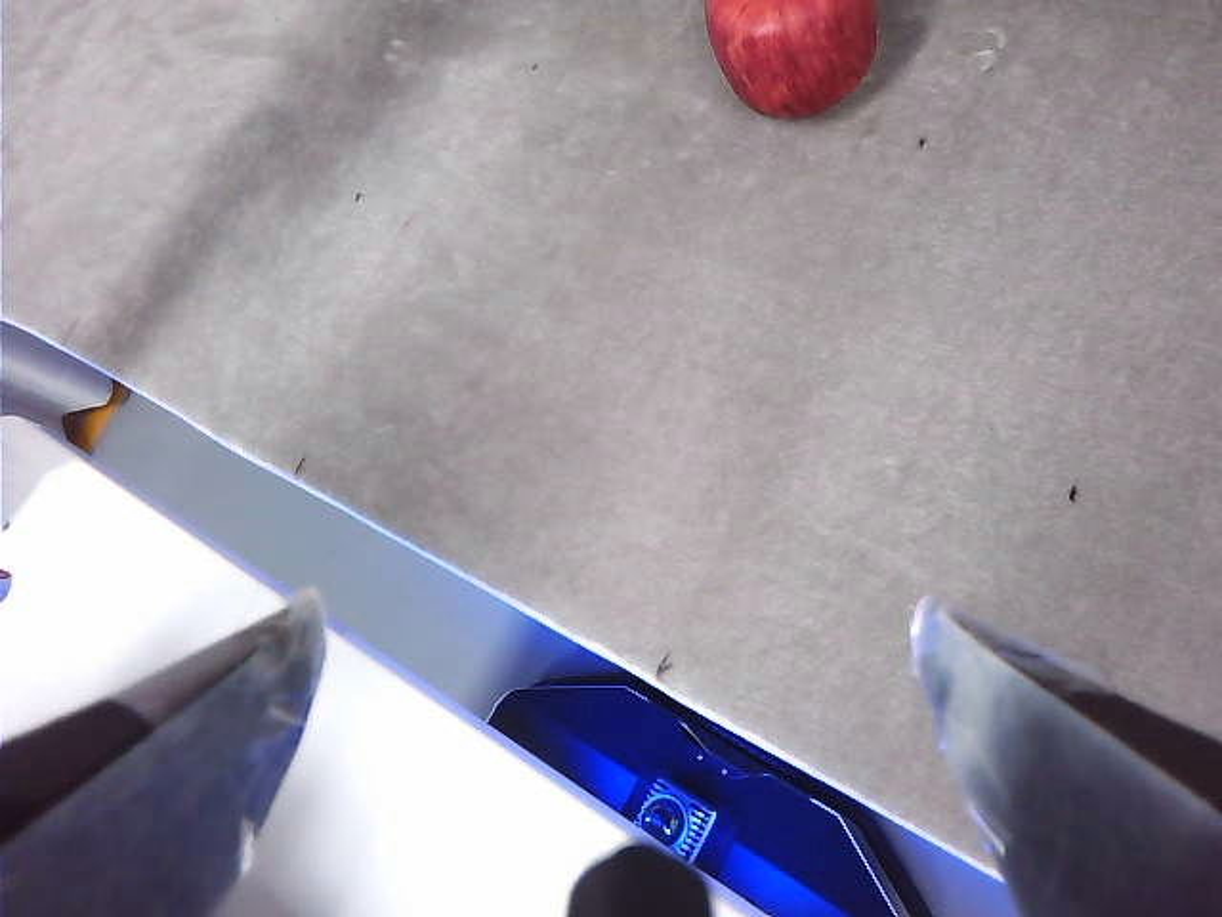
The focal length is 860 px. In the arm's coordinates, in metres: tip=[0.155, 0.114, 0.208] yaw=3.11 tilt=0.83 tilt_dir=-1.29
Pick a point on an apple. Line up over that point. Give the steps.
Apple: at (791, 56)
Going straight down, the gripper lands at: (801, 743)
Offset right in the image ≈ 0.023 m
Offset up in the image ≈ 0.263 m
Image right, in the arm's axes = (cos(yaw), sin(yaw)) = (cos(3.11), sin(3.11)) = (-1.000, 0.032)
Image up, in the arm's axes = (-sin(yaw), cos(yaw)) = (-0.032, -1.000)
Move = offset right · image right + offset up · image up = 0.023 · (-1.000, 0.032) + 0.263 · (-0.032, -1.000) = (-0.031, -0.262) m
New position = tip + move = (0.155, 0.114) + (-0.031, -0.262) = (0.124, -0.148) m
Distance to move = √((-0.031)² + (-0.262)²) = 0.264 m
Lined up before the move (within 0.02 m)? 0.264 ≥ 0.02, so no
